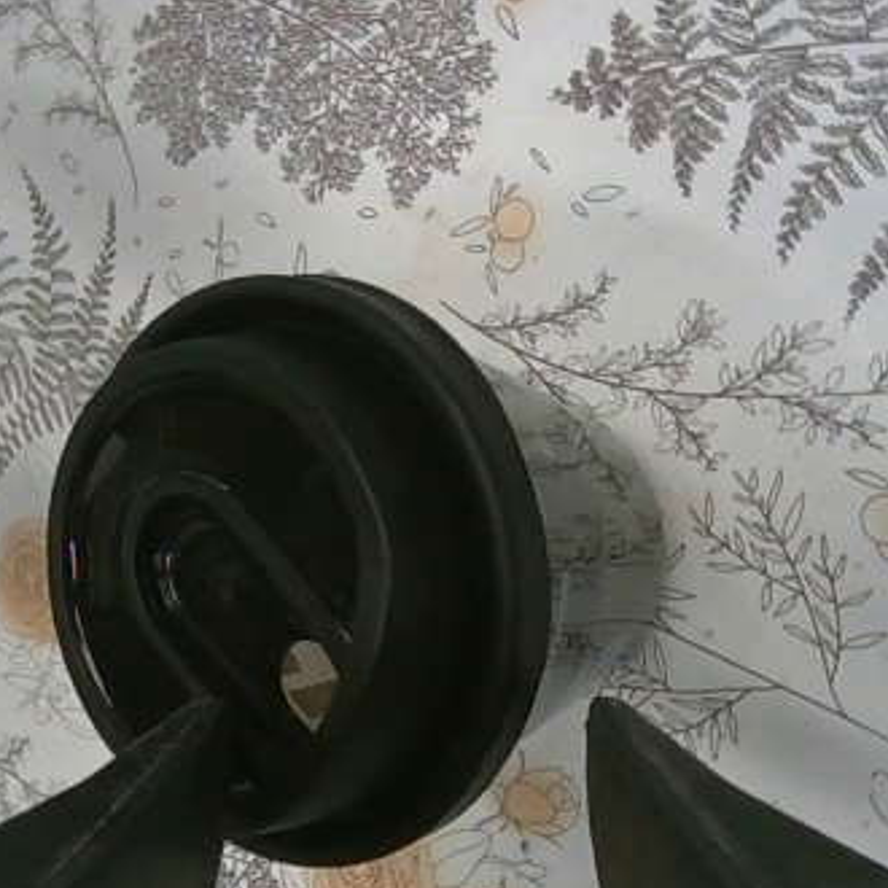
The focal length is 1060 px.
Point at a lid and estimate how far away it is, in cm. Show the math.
Pixel: (294, 526)
Edge pixels: (298, 278), (298, 862)
Size in the image = 862 - 278 = 584 px
True size ≈ 8.3 cm
Depth = focal length · true size / size in the image = 1060 · 8.3 / 584 = 15.1 cm
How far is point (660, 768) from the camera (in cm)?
11.3
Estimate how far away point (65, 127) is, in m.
0.32
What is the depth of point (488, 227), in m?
0.24
